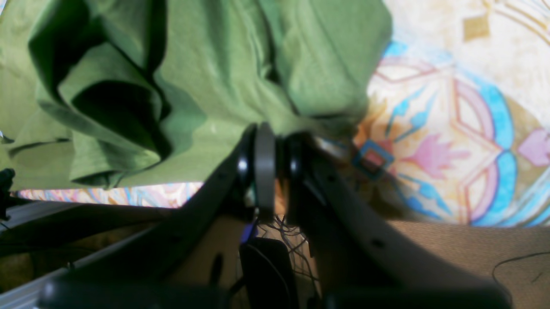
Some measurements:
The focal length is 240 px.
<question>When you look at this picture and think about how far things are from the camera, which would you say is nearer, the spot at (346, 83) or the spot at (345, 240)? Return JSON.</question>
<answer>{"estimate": "spot at (345, 240)"}</answer>
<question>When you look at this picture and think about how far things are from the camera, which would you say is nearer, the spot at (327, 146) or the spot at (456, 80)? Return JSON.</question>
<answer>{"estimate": "spot at (456, 80)"}</answer>
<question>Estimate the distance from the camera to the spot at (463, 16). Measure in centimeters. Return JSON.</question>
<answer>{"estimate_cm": 7}</answer>
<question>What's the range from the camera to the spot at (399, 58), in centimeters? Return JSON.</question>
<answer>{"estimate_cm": 9}</answer>
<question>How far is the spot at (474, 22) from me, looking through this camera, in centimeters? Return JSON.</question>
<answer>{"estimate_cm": 7}</answer>
